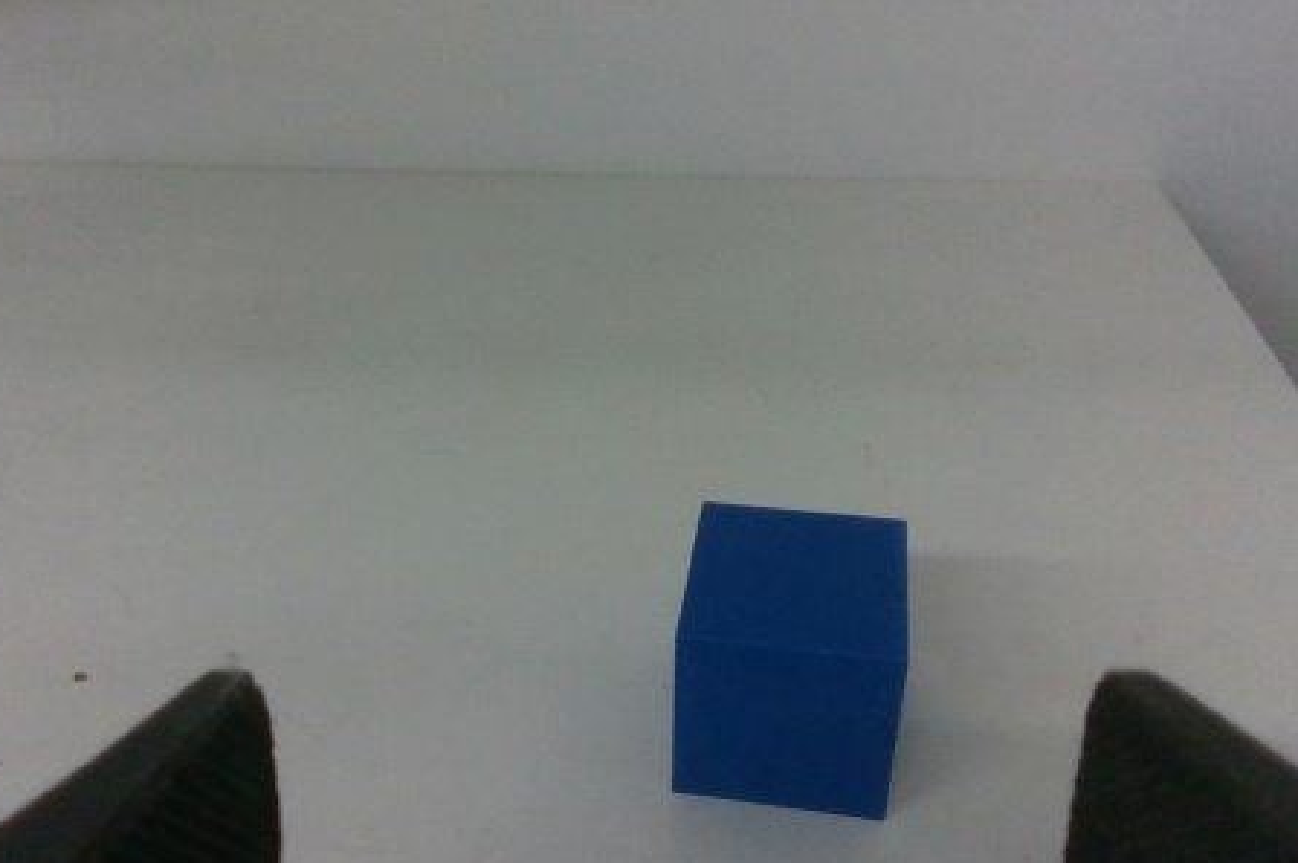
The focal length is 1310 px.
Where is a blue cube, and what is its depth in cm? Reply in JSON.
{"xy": [795, 598], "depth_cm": 28.9}
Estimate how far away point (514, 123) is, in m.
0.626
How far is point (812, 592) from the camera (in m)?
0.290
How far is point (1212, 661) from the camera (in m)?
0.352
